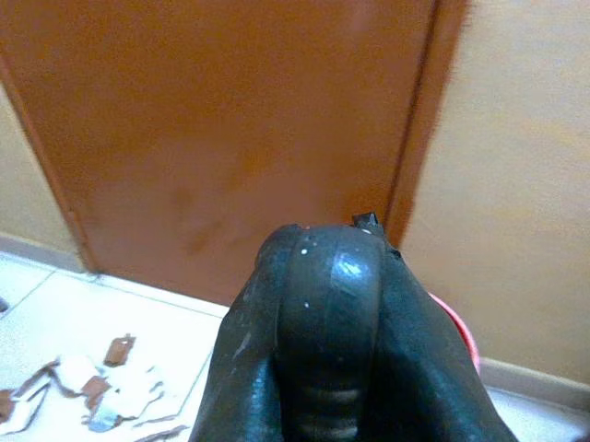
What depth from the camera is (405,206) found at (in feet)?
2.135

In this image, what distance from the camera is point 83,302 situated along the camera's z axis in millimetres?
993

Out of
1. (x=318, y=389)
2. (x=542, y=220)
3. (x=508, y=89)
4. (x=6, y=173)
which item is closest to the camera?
(x=318, y=389)

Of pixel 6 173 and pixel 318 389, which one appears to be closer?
pixel 318 389

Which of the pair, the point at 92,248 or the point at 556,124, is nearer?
the point at 556,124

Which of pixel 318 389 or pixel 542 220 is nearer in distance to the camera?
pixel 318 389

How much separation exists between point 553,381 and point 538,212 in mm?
468

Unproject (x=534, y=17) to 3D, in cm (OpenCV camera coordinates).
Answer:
(28.1, -23.6, 44.5)

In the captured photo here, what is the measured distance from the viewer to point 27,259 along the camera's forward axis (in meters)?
1.099

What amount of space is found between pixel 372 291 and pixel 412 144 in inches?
21.98

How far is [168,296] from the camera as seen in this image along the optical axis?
1022 mm

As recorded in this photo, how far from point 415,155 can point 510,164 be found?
0.448 ft

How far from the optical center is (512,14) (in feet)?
1.477

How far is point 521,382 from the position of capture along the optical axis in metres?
0.838

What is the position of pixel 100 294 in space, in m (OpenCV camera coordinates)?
(-0.542, 0.216, 1.016)

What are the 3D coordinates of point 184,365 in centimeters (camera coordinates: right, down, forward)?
(-26.7, 35.4, 87.8)

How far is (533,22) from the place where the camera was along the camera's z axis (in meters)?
0.449

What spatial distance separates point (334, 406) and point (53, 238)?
1190mm

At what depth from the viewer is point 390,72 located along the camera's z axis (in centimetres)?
53.4

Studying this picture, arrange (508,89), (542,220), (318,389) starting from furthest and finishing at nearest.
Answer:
1. (542,220)
2. (508,89)
3. (318,389)

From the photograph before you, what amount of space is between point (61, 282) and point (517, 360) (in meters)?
1.175

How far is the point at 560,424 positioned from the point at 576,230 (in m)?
0.519

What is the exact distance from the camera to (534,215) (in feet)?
1.941
